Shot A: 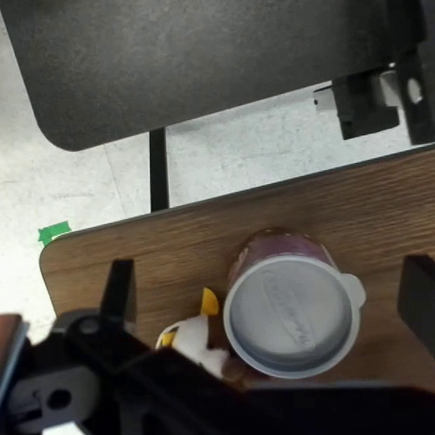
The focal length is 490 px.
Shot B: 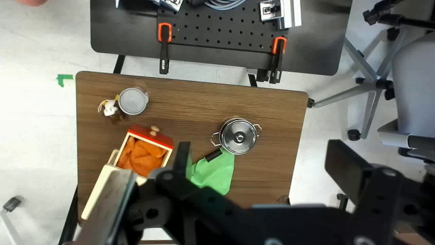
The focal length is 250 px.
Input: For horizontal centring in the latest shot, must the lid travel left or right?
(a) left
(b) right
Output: (b) right
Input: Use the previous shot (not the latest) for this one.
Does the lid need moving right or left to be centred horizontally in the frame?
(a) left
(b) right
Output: (a) left
